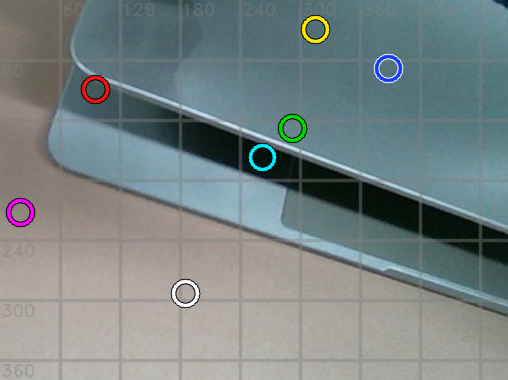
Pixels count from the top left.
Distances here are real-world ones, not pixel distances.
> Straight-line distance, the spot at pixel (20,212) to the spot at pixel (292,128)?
~3.6 inches
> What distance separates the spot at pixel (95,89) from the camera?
Roughly 7.6 inches from the viewpoint.
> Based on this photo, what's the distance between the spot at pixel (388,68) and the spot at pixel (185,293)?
About 3.9 inches apart.
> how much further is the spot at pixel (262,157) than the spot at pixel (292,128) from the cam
Around 1.2 inches deeper.
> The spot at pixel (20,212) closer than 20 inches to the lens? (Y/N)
Y
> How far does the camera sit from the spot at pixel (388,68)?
It's roughly 7.9 inches from the lens.
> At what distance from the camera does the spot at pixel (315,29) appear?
Roughly 7.7 inches.
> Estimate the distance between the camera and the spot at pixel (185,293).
The camera is 7.7 inches from the spot at pixel (185,293).
